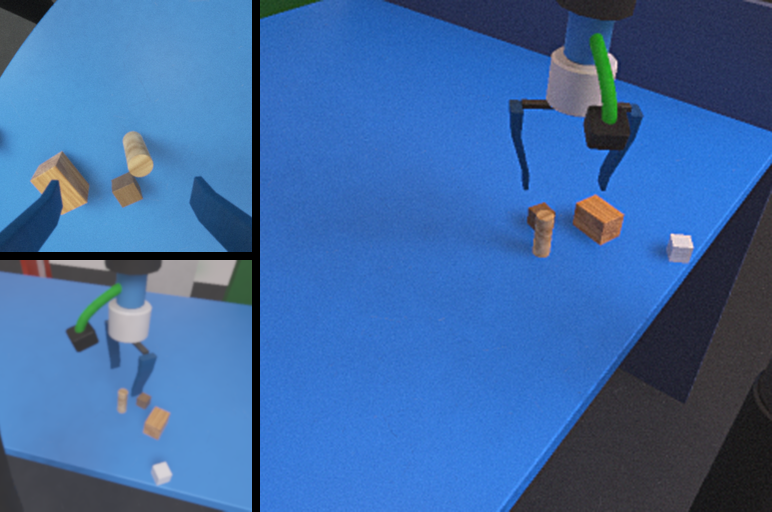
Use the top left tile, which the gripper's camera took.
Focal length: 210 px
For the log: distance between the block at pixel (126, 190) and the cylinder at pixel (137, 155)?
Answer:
approx. 6.9 cm
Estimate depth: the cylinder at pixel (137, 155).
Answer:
approx. 17.7 cm
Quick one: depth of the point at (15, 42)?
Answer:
approx. 87.3 cm
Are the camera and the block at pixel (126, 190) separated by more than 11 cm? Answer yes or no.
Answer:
yes
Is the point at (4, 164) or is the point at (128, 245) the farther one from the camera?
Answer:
the point at (128, 245)
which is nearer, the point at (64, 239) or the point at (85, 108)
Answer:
the point at (85, 108)
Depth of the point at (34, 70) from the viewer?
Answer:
approx. 20.4 cm
